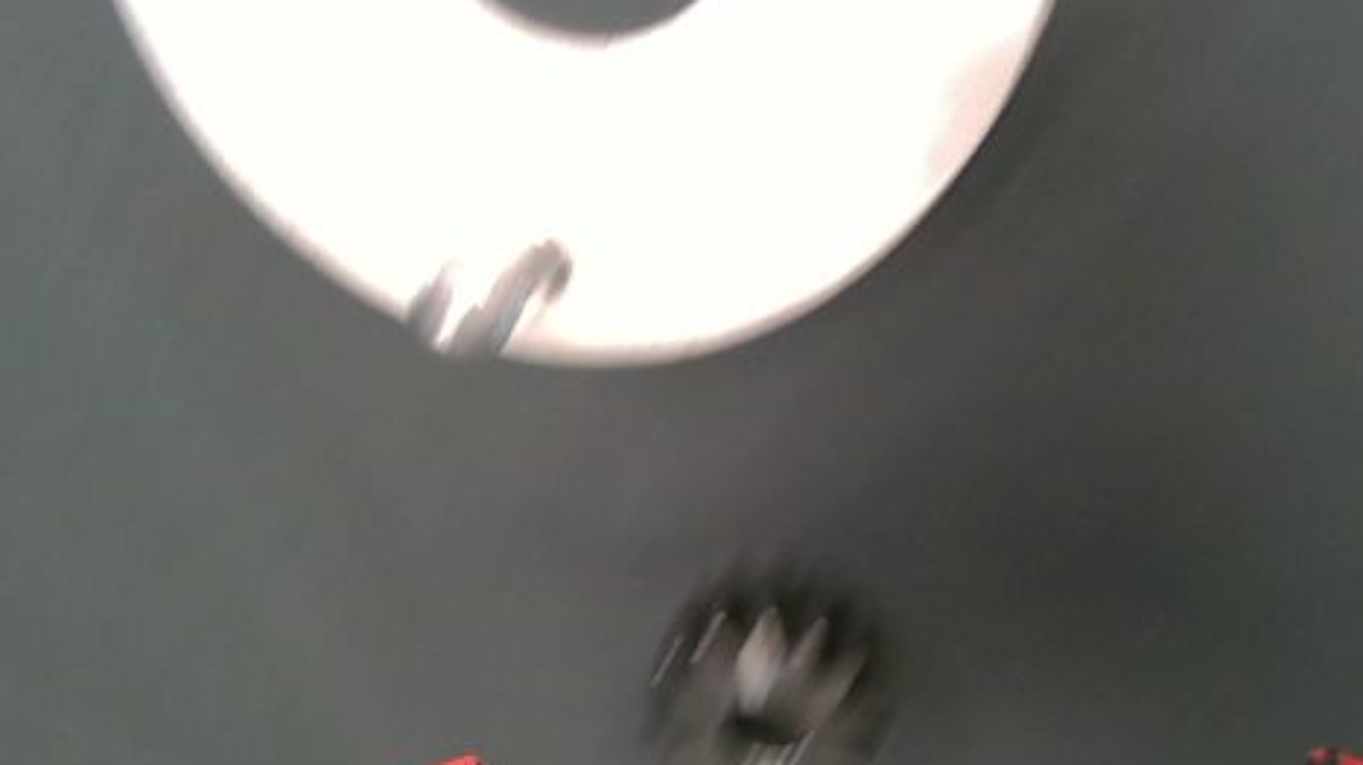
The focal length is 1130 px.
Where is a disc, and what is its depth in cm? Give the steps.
Position in the image: (240, 42)
Opposite edges: (161, 84), (1011, 84)
Apparent size = 1011 − 161 = 850 px
True size ≈ 13.0 cm
Depth = focal length × true size / apparent size = 1130 × 13.0 / 850 = 17.3 cm
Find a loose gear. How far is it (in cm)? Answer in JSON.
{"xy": [769, 684], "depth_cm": 18.8}
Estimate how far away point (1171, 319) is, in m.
0.178
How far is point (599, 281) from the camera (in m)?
0.177
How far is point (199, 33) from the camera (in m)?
0.164
